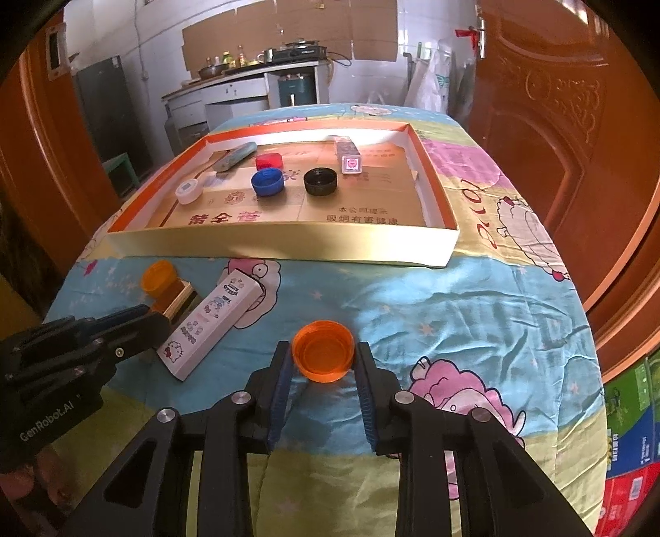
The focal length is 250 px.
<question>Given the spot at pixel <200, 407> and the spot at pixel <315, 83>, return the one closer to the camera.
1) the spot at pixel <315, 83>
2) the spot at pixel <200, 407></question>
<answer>2</answer>
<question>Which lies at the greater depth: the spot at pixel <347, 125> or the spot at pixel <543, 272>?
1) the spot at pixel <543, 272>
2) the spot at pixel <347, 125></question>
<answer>2</answer>
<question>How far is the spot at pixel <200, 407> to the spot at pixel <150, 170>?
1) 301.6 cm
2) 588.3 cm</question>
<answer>1</answer>
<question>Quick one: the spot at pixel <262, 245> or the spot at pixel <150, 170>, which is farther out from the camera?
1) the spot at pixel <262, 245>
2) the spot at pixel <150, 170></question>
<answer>2</answer>
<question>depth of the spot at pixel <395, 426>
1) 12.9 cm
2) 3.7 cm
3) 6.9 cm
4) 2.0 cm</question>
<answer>3</answer>
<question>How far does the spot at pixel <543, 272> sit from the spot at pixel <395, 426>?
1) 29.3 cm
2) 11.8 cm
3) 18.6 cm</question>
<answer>3</answer>
